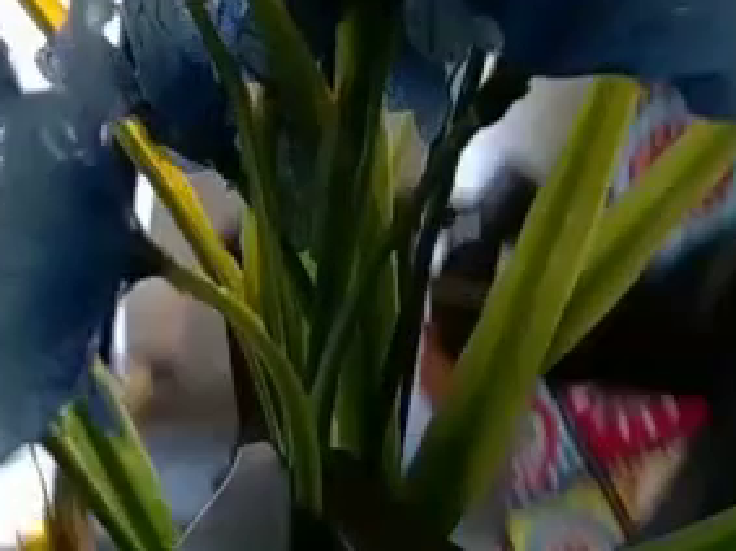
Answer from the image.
Query: If I'm looking through this camera, how far away is the spot at pixel (58, 284) (cm)?
Result: 10.0
Query: What is the distance between the camera and the spot at pixel (313, 253) (cm)?
Result: 10.6
Query: Tell me the distance from the viewpoint to the spot at pixel (373, 217). I need it in cm.
Result: 10.6
Query: What depth would a depth sensor at the camera report for the spot at pixel (183, 40) (cm)?
Result: 10.3
Query: Looking at this photo, what's the depth of the spot at pixel (157, 24) (cm)?
Result: 10.3
